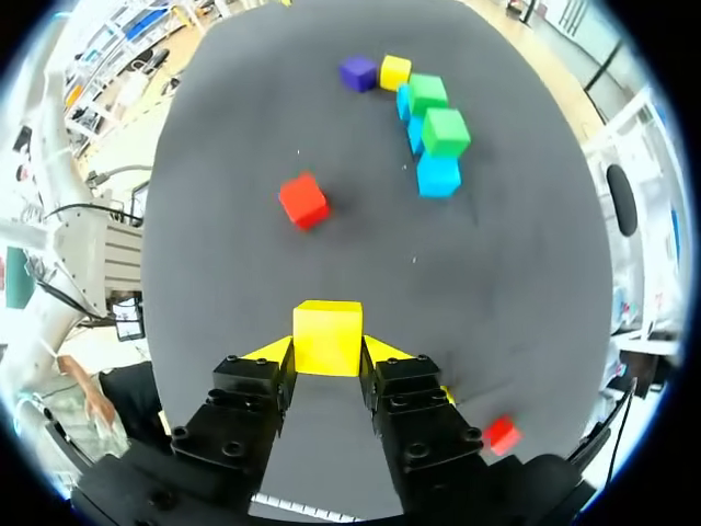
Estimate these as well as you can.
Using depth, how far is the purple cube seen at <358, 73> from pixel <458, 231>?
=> Around 18.9 centimetres
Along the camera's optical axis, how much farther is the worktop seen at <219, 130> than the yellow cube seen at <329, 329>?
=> Around 13.4 centimetres
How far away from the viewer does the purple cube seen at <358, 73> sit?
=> Around 18.7 centimetres
